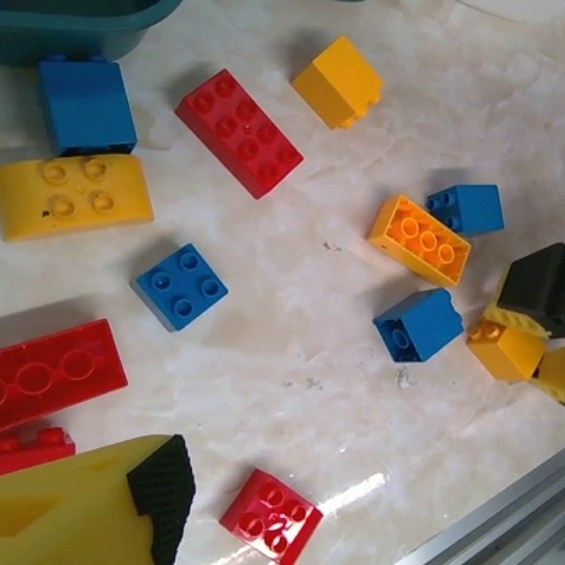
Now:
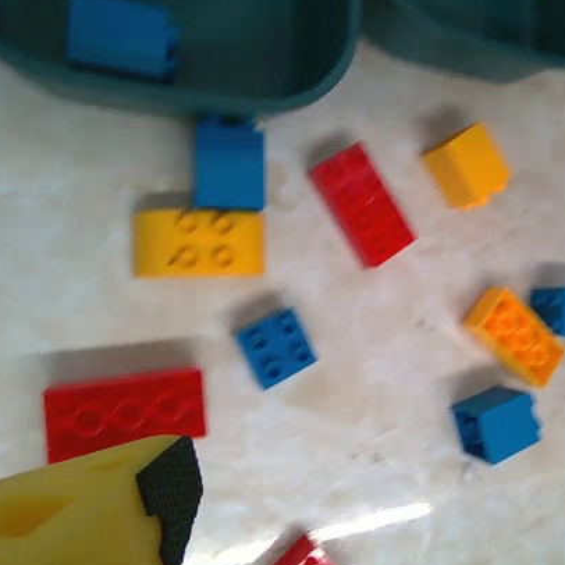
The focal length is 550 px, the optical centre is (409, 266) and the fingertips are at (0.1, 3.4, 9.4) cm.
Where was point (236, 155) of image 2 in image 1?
[92, 91]
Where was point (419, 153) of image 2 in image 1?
[288, 79]
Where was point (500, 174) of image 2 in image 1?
[373, 86]
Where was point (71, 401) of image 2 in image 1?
out of view
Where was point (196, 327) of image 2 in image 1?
[91, 284]
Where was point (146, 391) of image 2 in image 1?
[48, 353]
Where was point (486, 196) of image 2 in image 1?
[364, 111]
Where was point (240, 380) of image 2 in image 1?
[151, 330]
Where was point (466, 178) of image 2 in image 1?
[341, 95]
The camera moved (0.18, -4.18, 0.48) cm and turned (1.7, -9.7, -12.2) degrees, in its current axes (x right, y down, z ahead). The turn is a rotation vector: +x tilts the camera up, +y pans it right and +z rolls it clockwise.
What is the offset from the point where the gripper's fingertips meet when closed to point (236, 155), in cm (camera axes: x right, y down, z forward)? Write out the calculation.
In image 1: (92, 91)
Lens distortion: small
With the camera's turn undone = (92, 91) rotated by (-1.7, 9.7, 12.2) degrees = (245, 72)
Parallax in y = 72 - 155 = -83 px
Pixels from centre = 72 - 266 = -194 px
Depth = (focal length * move down - pixels from centre * move ahead) / parallax = (550 * (-4.18) - (-194) * 0.48) / (-83) = (-2299 - (-93.12)) / (-83) = -2205.88 / (-83) = 26.6 cm
Right of the camera = (x - centre x) * depth / focal length = (236 - 409) * 26.6 / 550 = -8.4 cm
Down from the camera = (y - centre y) * depth / focal length = (155 - 266) * 26.6 / 550 = -5.4 cm
From the fingertips = (right, down, depth) - fingertips = (-8.4, -5.4, 26.6) - (0.1, 3.4, 9.4) = (-8.5, -8.8, 17.2) cm
Would closing now pinch that exact spot? no
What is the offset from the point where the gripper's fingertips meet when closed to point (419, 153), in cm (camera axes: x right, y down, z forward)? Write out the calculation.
In image 1: (288, 79)
Lens distortion: small
With the camera's turn undone = (288, 79) rotated by (-1.7, 9.7, 12.2) degrees = (422, 89)
Parallax in y = 89 - 153 = -64 px
Pixels from centre = 89 - 266 = -177 px
Depth = (focal length * move down - pixels from centre * move ahead) / parallax = (550 * (-4.18) - (-177) * 0.48) / (-64) = (-2299 - (-84.96)) / (-64) = -2214.04 / (-64) = 34.6 cm
Right of the camera = (x - centre x) * depth / focal length = (419 - 409) * 34.6 / 550 = 0.6 cm
Down from the camera = (y - centre y) * depth / focal length = (153 - 266) * 34.6 / 550 = -7.1 cm
From the fingertips = (right, down, depth) - fingertips = (0.6, -7.1, 34.6) - (0.1, 3.4, 9.4) = (0.5, -10.5, 25.2) cm
Would closing now pinch that exact spot? no
